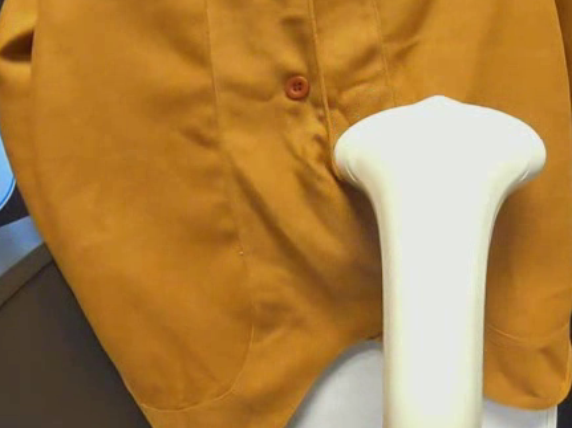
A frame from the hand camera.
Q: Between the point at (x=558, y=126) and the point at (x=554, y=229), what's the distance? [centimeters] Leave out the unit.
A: 7.6
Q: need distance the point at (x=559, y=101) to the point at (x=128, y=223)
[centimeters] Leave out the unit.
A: 27.5
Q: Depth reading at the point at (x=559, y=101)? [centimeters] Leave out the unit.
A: 22.0
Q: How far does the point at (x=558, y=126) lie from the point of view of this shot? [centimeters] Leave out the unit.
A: 22.3
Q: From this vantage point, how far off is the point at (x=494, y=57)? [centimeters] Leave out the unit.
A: 22.6
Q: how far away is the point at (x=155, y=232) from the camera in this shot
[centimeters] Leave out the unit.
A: 25.8
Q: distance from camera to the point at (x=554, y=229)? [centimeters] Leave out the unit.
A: 23.1
